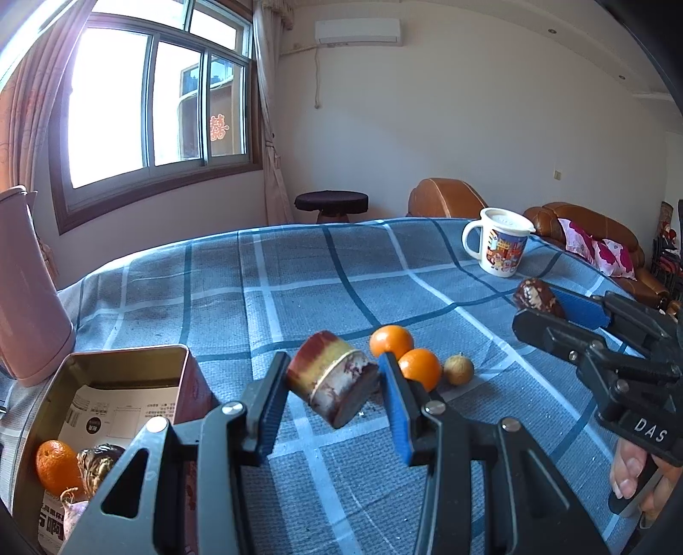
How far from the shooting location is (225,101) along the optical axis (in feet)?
5.228

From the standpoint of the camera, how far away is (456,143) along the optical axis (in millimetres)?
1922

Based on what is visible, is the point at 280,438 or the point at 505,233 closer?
the point at 280,438

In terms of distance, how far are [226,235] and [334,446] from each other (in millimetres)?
320

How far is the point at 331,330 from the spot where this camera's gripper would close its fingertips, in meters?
0.134

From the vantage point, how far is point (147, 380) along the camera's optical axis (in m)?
0.178

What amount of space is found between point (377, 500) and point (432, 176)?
250.9 cm

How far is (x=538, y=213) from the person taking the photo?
5.857ft

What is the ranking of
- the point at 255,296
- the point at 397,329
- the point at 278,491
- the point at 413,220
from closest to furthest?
the point at 278,491
the point at 397,329
the point at 255,296
the point at 413,220

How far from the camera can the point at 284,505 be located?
0.371 ft

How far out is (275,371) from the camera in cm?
10.0

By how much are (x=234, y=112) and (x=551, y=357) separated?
96.61 inches

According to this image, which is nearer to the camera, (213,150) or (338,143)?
(213,150)

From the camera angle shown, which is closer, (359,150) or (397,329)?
(397,329)

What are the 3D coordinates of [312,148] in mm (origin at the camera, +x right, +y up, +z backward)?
(-205, 1358, -2205)

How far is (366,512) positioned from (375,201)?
2490 millimetres

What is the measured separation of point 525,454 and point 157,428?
0.367ft

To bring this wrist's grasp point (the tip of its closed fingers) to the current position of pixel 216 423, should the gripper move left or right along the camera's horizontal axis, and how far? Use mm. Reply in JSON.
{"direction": "left", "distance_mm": 36}

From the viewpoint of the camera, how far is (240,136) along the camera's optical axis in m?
1.834

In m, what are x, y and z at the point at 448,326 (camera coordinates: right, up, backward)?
(0.125, -0.037, -0.265)

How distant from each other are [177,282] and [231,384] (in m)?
0.184

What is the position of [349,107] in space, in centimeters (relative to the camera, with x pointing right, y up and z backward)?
(14.2, 169.1, -195.4)

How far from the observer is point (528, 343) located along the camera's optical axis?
10.4 cm

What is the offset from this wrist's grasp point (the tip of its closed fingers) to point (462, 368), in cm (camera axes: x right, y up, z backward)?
(10.3, -2.6, -5.5)

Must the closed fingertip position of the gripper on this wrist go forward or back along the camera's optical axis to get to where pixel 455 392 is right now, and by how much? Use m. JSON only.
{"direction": "forward", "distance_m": 0.057}

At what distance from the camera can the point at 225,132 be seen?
173.0cm

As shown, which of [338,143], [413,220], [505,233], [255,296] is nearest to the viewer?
[255,296]
